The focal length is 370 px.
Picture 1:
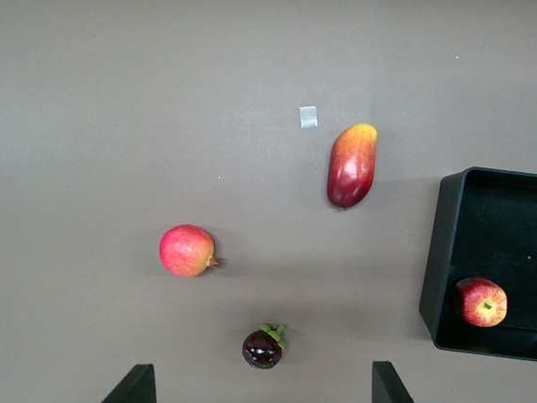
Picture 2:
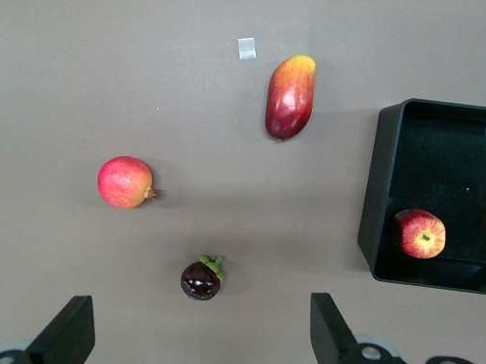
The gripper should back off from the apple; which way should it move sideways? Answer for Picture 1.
left
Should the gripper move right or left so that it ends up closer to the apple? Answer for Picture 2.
right
